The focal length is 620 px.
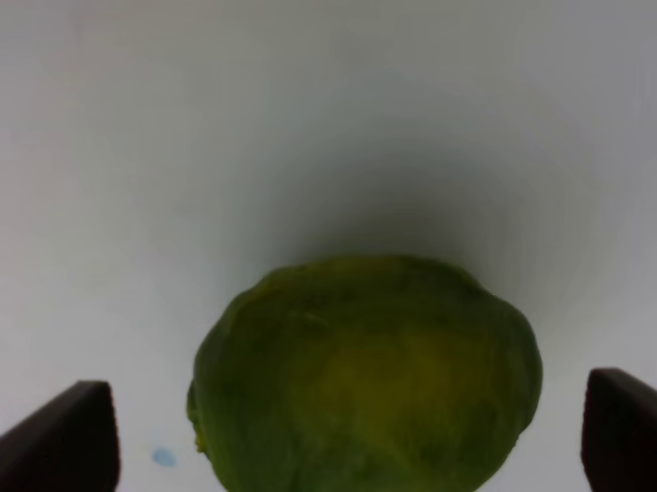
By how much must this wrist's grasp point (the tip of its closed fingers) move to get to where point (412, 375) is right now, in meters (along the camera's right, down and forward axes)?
(0.015, -0.002, 0.017)

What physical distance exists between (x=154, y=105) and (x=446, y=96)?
0.081 metres

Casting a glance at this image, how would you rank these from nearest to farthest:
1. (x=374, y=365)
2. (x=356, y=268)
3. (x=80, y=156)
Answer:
(x=374, y=365), (x=356, y=268), (x=80, y=156)

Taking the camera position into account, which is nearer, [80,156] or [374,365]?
[374,365]

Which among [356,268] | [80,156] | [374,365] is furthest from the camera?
[80,156]

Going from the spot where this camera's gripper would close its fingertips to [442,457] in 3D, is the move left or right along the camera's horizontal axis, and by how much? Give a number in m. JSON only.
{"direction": "right", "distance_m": 0.022}

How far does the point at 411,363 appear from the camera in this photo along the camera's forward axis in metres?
0.138

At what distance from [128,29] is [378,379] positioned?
0.115 meters

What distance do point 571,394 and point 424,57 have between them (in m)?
0.110

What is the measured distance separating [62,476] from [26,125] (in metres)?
0.116

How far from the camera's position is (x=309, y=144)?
0.581 ft

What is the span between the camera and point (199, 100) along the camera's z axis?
0.176 meters

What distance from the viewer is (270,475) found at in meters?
0.140

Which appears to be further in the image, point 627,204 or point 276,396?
point 627,204

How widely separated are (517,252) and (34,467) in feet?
0.448

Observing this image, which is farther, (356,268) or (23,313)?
(23,313)

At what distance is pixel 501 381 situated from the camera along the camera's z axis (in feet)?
0.473

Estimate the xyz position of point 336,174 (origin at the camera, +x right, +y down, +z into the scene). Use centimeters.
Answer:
(0.1, -2.1, 17.9)

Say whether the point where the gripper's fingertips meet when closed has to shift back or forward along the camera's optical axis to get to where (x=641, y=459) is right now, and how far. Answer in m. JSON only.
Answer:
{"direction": "back", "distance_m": 0.021}

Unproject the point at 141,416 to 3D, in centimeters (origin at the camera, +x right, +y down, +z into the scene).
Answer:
(-6.1, 5.4, 20.2)

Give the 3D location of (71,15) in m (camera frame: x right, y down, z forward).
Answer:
(-0.070, -0.063, 0.171)

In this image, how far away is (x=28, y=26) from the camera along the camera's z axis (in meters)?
0.173

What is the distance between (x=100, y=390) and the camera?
11.3 centimetres

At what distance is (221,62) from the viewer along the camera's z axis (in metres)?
0.173

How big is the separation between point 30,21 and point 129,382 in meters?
0.110

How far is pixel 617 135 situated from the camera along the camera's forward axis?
173mm

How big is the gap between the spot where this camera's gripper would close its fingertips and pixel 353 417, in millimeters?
17
